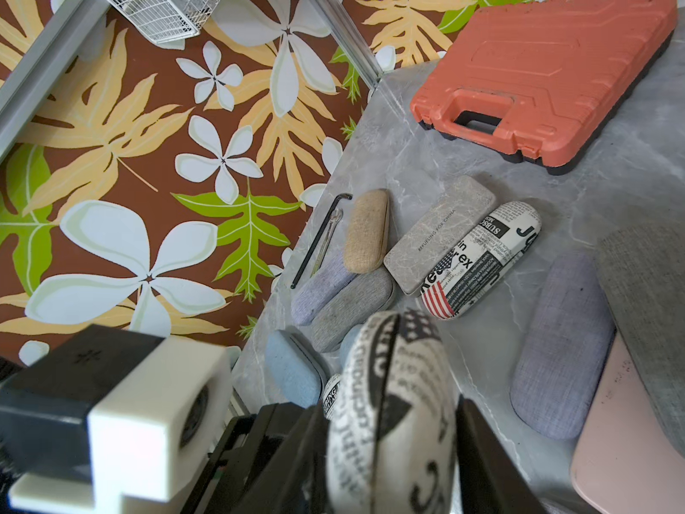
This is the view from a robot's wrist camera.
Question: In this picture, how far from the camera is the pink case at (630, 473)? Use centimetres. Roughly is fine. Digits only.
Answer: 20

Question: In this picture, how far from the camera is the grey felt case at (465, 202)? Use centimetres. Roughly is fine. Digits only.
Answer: 37

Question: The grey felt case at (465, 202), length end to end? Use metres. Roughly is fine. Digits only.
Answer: 0.16

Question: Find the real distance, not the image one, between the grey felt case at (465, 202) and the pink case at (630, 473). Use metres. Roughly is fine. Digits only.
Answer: 0.27

